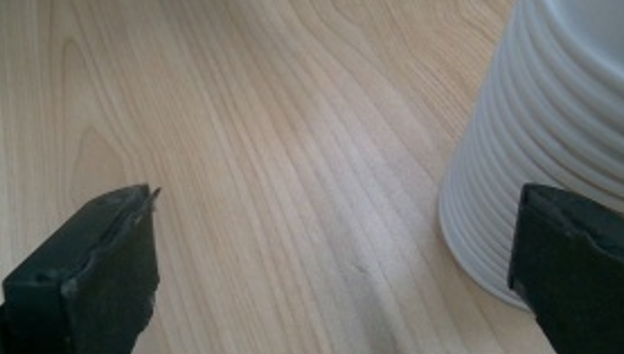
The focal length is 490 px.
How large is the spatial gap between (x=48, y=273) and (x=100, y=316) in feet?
0.04

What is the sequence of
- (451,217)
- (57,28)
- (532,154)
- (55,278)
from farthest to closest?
(57,28)
(451,217)
(532,154)
(55,278)

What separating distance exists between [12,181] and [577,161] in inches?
7.95

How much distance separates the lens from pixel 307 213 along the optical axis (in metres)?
0.18

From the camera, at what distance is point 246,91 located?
21.5 cm

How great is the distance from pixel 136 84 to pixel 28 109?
0.05 metres

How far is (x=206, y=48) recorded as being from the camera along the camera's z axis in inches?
9.04

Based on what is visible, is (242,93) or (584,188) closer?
(584,188)

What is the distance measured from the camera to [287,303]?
0.17 meters

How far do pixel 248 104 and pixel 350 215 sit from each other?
68mm

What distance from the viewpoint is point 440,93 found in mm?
211

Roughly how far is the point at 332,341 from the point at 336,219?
4.4 cm

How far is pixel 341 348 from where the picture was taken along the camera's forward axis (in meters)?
0.16

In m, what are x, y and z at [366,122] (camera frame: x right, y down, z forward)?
(0.022, -0.022, 0.205)

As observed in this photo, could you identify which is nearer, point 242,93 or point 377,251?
point 377,251

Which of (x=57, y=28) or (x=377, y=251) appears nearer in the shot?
(x=377, y=251)

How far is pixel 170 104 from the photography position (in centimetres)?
21.3

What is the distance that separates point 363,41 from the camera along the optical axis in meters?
0.23

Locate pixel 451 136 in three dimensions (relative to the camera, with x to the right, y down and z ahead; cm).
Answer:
(5.6, -1.6, 20.0)

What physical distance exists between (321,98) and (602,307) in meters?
0.15

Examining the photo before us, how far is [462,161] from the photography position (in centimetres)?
15.1

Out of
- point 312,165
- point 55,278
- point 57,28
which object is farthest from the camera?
point 57,28

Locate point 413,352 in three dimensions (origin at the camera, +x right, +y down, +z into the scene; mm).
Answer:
(33, 57, 158)
